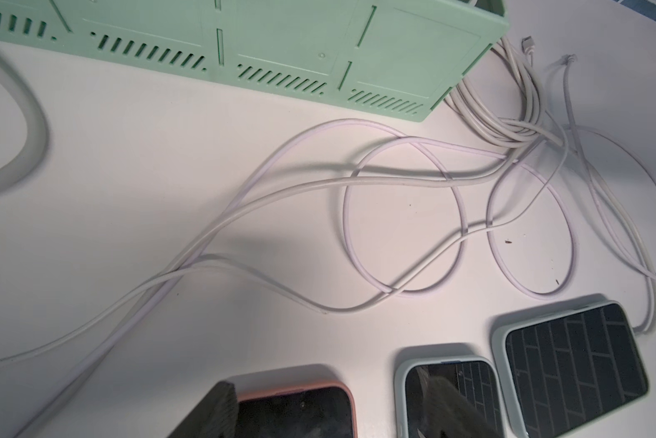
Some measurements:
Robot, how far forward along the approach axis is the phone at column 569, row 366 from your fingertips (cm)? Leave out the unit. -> 8.4
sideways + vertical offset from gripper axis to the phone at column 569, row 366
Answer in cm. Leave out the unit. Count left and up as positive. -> [-18.4, -10.1]
